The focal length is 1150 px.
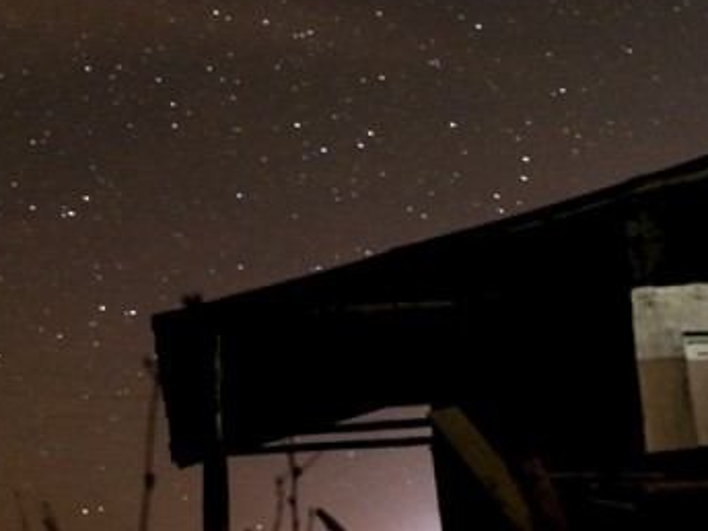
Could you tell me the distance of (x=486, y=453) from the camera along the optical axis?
4.42 m

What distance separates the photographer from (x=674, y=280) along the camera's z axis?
43.6 feet

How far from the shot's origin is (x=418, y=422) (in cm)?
1480

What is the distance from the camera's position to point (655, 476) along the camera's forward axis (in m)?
4.85

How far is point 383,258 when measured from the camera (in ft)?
43.7

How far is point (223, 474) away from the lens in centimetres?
1284

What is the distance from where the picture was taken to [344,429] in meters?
14.5

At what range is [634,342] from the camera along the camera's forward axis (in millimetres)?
13150
